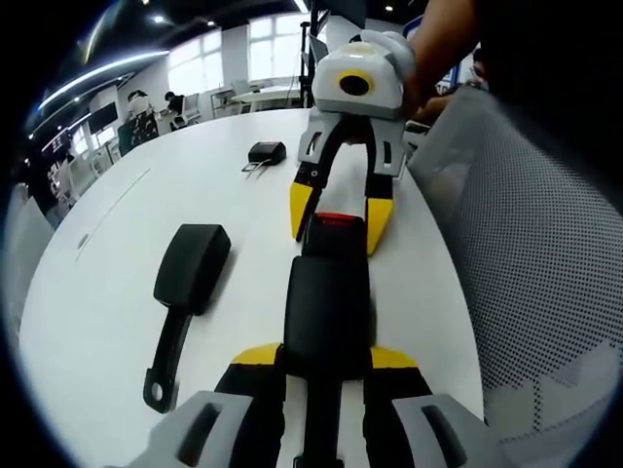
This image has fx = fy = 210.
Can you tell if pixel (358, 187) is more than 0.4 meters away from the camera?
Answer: no
